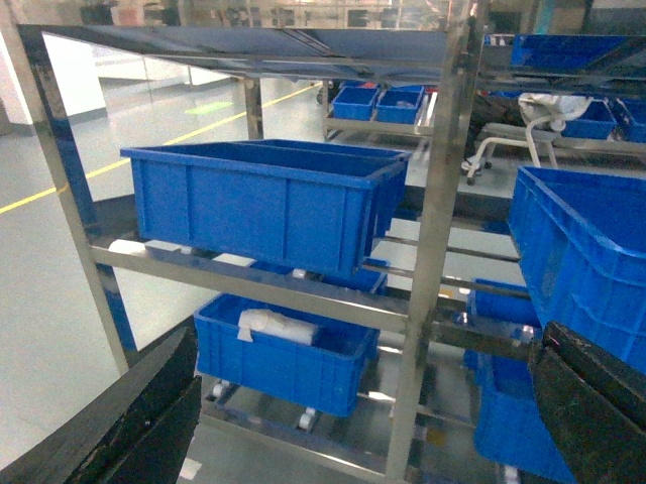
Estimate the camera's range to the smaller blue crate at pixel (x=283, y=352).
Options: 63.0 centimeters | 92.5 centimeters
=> 92.5 centimeters
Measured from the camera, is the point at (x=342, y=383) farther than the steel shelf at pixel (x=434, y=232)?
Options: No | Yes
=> Yes
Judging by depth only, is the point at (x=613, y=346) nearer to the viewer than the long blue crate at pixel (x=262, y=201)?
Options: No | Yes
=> Yes
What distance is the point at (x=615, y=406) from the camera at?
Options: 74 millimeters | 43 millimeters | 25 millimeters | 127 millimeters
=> 74 millimeters
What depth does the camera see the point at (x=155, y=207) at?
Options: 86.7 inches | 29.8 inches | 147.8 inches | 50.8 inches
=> 29.8 inches
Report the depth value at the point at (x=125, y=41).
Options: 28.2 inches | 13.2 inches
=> 28.2 inches
